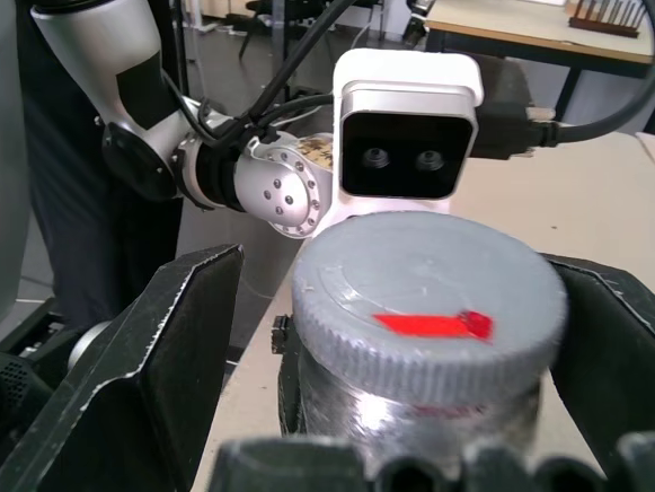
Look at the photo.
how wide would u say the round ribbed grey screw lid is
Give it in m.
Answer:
Close to 0.047 m.
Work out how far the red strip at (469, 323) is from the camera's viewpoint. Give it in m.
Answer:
Somewhere near 0.072 m.
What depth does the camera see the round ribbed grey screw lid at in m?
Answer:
That's 0.083 m.
